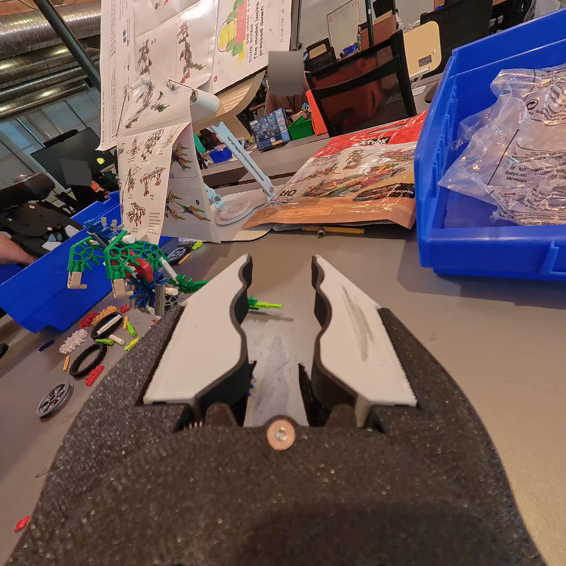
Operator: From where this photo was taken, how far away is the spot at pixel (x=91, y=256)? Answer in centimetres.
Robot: 21.2
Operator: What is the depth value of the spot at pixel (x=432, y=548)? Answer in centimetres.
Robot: 3.8
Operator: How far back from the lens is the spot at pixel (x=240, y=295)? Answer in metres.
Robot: 0.100
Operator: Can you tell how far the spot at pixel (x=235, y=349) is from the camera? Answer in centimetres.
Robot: 7.6
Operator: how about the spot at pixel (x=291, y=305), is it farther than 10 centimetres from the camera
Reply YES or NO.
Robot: YES.
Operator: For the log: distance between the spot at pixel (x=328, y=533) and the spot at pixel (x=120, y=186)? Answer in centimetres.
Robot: 41.5
